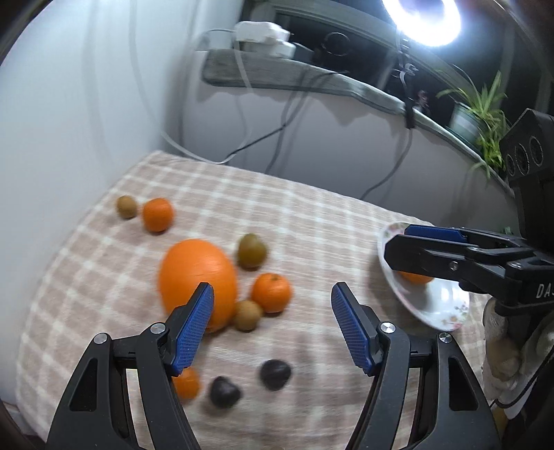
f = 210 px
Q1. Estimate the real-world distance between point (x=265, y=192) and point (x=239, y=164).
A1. approximately 22.8 cm

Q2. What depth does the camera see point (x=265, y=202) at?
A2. approximately 28.7 cm

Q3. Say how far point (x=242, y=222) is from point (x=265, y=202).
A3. approximately 5.1 cm

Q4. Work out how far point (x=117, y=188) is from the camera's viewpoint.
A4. approximately 24.3 cm

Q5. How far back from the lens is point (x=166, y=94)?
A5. approximately 31.5 cm

